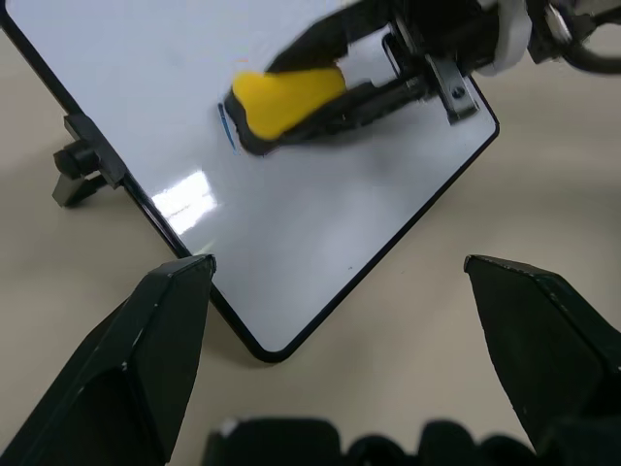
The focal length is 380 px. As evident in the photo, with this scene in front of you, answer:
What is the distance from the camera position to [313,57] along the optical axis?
18.4 cm

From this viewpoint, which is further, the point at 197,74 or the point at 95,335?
the point at 197,74

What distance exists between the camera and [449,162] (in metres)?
0.274

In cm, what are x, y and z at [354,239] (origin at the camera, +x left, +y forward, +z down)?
(-2.5, 21.6, 0.2)

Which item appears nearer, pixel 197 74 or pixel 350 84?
pixel 197 74

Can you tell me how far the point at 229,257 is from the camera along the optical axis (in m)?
0.177

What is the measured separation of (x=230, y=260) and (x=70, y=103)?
0.309 feet

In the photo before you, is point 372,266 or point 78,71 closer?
point 78,71

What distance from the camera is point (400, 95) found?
0.182 m

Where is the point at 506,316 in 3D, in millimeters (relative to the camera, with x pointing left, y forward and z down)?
(-44, 85, 18)

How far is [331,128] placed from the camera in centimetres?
18.7

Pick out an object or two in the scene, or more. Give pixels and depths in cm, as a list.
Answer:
- eraser [285, 102]: 18.3 cm

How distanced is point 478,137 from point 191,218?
0.237 meters

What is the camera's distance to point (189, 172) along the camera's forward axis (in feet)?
0.578

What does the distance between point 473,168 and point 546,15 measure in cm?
14.4

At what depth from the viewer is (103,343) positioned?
6.2 centimetres

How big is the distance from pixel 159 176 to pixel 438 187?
180 mm

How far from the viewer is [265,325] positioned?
179mm
